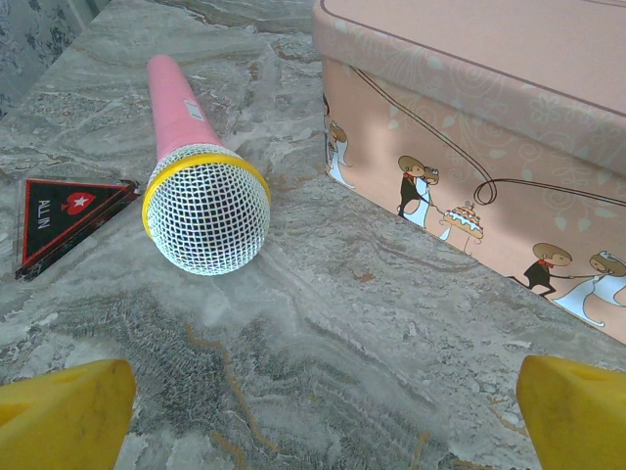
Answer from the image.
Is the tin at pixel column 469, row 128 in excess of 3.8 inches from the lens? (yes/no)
Yes.

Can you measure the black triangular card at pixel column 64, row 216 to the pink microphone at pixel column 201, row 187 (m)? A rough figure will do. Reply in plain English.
Straight-line distance, the black triangular card at pixel column 64, row 216 to the pink microphone at pixel column 201, row 187: 0.10 meters.

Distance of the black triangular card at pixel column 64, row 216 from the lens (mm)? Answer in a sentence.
The z-distance from the camera to the black triangular card at pixel column 64, row 216 is 190 millimeters.

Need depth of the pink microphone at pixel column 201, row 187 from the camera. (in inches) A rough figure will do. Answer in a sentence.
The z-distance from the camera to the pink microphone at pixel column 201, row 187 is 6 inches.

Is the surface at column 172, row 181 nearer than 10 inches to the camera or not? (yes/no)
Yes.

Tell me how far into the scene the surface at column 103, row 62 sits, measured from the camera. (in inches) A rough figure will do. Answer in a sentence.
Seen from the camera, the surface at column 103, row 62 lies at a depth of 12 inches.

